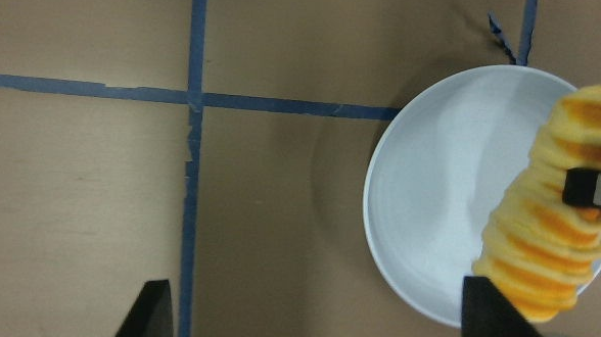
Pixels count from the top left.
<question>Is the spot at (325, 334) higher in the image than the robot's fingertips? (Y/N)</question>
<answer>N.</answer>
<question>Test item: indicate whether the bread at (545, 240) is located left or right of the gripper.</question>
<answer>My answer: right.</answer>
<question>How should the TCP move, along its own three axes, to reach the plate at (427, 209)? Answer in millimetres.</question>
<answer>The hand-frame displacement from the fingertips to the plate at (427, 209) is 102 mm to the right, 36 mm down and 203 mm forward.</answer>
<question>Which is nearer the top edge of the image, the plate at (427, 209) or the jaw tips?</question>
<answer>The plate at (427, 209) is nearer the top of the image than the jaw tips.</answer>
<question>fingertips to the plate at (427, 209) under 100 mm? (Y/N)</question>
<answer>N</answer>
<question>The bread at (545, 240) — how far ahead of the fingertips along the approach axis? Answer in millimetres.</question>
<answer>99 mm in the pointing direction.</answer>
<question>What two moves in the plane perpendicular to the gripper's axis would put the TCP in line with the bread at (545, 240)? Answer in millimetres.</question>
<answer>The gripper should go 135 mm to the right and 21 mm down.</answer>
